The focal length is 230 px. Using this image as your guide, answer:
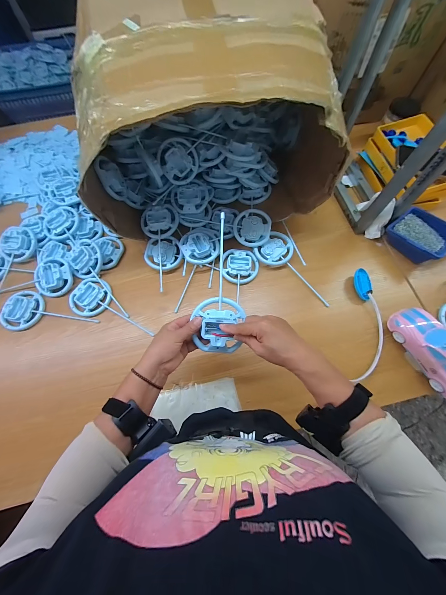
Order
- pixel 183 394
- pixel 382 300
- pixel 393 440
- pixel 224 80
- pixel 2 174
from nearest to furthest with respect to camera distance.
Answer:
pixel 393 440 → pixel 224 80 → pixel 183 394 → pixel 382 300 → pixel 2 174

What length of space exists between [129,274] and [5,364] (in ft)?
1.37

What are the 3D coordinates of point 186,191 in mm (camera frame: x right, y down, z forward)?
(-103, -297, 639)

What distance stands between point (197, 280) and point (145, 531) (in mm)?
526

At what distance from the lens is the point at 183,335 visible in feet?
1.29

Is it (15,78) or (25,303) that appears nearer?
(25,303)

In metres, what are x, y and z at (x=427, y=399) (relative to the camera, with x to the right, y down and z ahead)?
(1.012, 0.506, 1.129)

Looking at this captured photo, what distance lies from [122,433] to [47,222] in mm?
672

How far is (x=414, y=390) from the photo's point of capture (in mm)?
505

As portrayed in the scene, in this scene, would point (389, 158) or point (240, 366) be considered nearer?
point (240, 366)

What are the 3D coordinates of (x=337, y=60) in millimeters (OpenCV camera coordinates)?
(316, -657, 633)

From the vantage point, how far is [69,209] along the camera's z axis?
69.6 centimetres

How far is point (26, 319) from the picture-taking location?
61.5 centimetres

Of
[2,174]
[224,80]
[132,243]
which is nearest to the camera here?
[224,80]

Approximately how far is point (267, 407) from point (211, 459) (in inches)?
13.17

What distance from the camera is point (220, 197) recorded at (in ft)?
2.33

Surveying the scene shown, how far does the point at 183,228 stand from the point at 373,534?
0.68m

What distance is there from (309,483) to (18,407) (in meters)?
0.75

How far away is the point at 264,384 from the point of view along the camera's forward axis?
51.9 centimetres

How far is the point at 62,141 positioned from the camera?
856 millimetres

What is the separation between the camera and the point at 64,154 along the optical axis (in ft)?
2.67

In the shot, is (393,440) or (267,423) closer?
(393,440)

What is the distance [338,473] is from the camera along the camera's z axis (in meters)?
0.18
